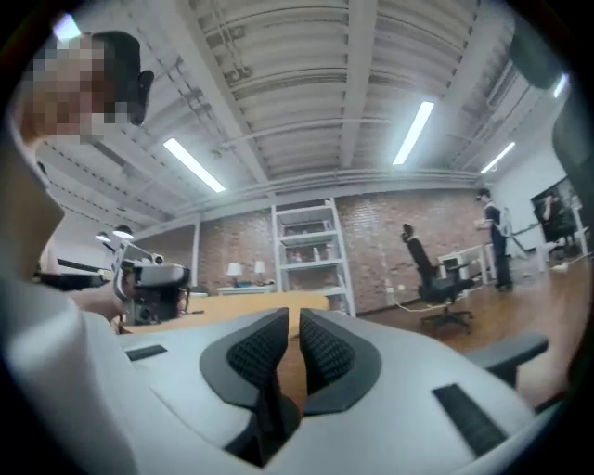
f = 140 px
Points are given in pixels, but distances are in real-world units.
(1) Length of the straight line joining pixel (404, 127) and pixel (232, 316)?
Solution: 125.0 in or so.
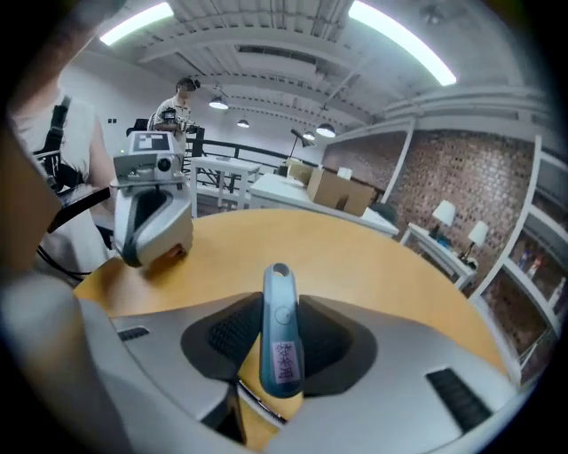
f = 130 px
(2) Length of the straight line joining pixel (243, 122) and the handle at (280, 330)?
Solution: 222.9 in or so.
